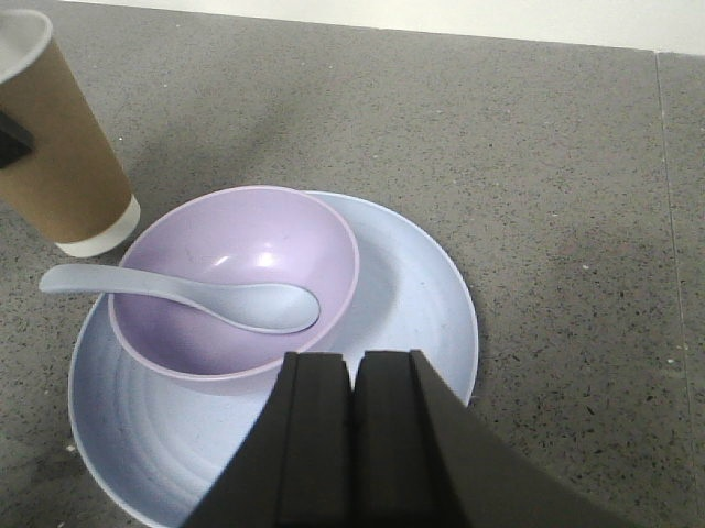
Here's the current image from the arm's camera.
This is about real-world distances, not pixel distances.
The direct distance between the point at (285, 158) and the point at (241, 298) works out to 16 centimeters.
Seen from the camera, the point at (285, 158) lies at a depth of 46 centimeters.
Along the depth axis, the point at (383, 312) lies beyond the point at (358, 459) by 25 centimeters.
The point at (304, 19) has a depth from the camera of 62 centimeters.
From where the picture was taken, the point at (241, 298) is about 34 centimeters away.
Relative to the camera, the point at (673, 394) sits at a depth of 30 centimeters.
